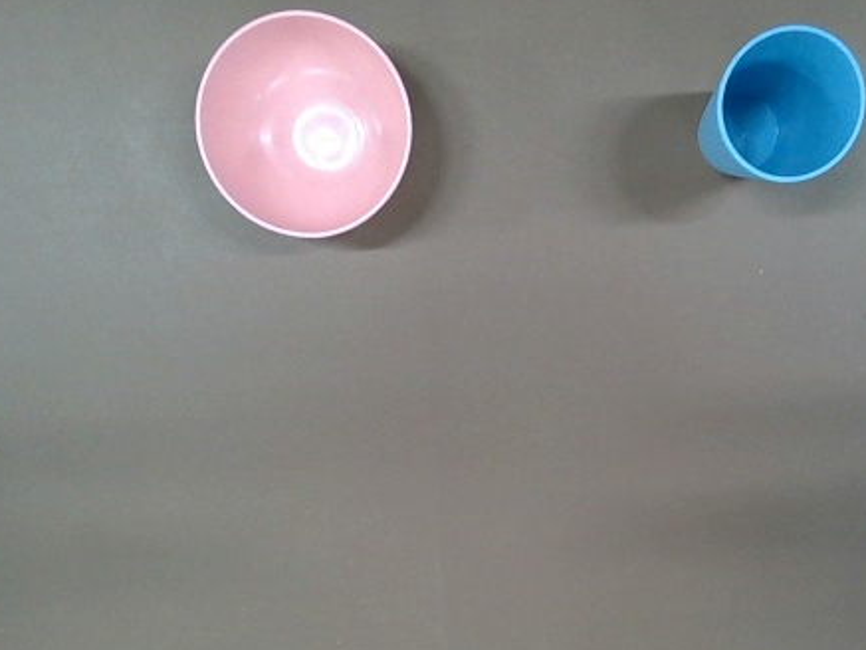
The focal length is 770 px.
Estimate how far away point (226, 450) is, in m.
0.571
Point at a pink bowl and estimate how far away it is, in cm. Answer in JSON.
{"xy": [302, 111], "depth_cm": 51.2}
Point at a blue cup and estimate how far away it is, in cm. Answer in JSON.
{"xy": [781, 121], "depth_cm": 51.4}
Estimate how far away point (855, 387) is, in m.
0.559
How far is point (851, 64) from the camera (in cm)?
42.0
